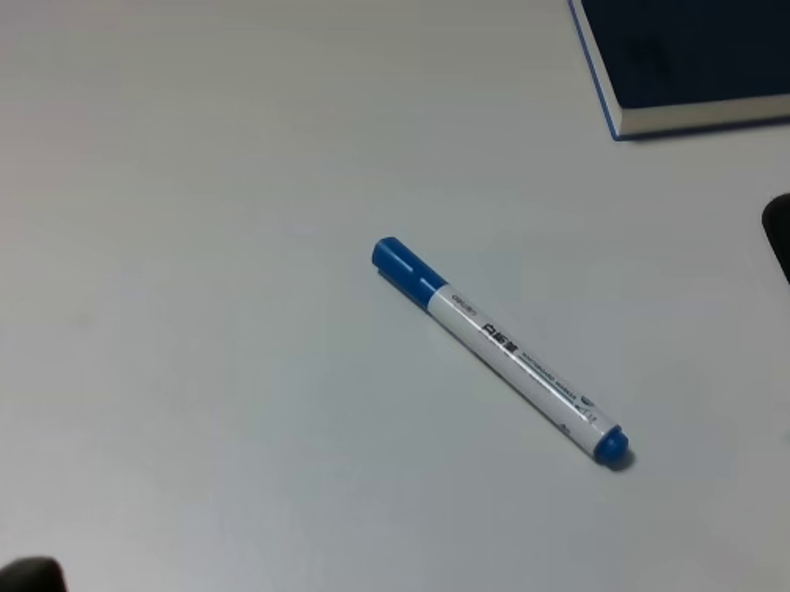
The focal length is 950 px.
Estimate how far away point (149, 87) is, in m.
0.478
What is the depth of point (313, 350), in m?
0.398
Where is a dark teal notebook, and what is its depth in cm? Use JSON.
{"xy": [751, 54], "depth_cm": 48.3}
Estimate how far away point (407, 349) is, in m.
0.400
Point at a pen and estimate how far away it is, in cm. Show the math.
Position in the image: (500, 350)
Edges: (377, 242), (625, 459)
Apparent span = √((625 − 377)² + (459 − 242)²) = 330 px
True span ≈ 14.0 cm
Depth = focal length × true span / apparent span = 950 × 14.0 / 330 = 40.3 cm
